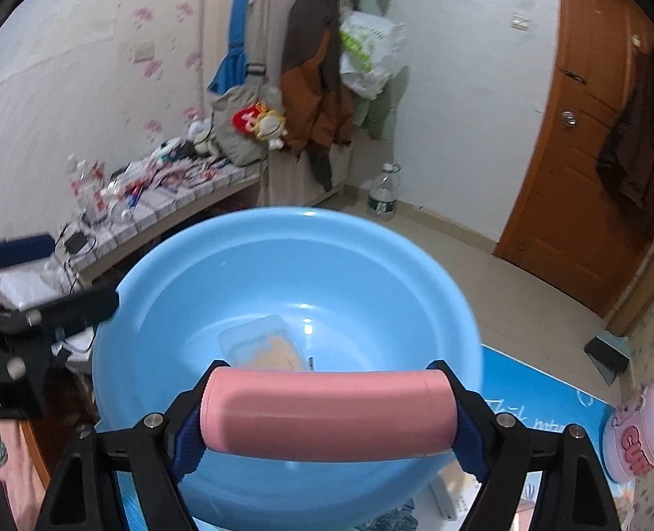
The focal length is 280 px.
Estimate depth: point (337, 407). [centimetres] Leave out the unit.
8.2
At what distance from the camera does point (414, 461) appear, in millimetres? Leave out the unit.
97
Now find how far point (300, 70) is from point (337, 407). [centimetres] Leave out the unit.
100.0
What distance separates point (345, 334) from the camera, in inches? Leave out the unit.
10.2
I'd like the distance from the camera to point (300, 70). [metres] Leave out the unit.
0.776
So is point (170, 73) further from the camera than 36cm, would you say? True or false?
True
